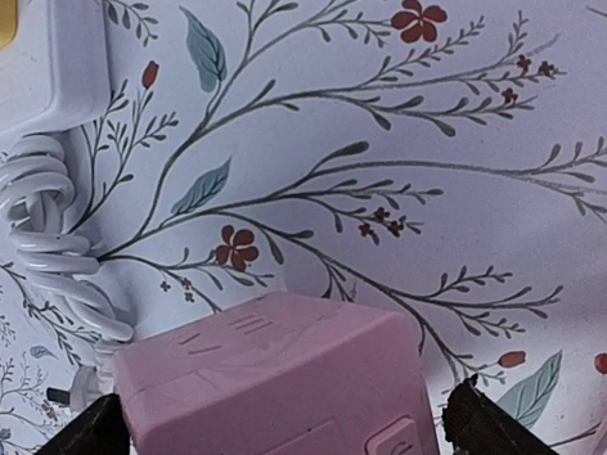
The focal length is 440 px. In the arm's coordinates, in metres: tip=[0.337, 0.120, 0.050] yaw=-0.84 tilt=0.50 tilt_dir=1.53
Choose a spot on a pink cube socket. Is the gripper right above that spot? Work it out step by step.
Pink cube socket: pixel (280, 391)
Spot straight below the gripper: (288, 420)
Gap right in the picture ≈ 0.007 m
Gap up in the picture ≈ 0.019 m
Picture right, in the arm's axes = (cos(yaw), sin(yaw)) = (cos(-0.84), sin(-0.84)) = (0.667, -0.745)
Picture up, in the arm's axes = (-sin(yaw), cos(yaw)) = (0.745, 0.667)
Move = gap right · picture right + gap up · picture up = 0.007 · (0.667, -0.745) + 0.019 · (0.745, 0.667) = (0.019, 0.007) m
New position = tip + move = (0.337, 0.120) + (0.019, 0.007) = (0.356, 0.127) m
Distance to move = √(0.019² + 0.007²) = 0.02025 m
Lined up (within 0.02 m)? 0.02025 ≥ 0.02, so no
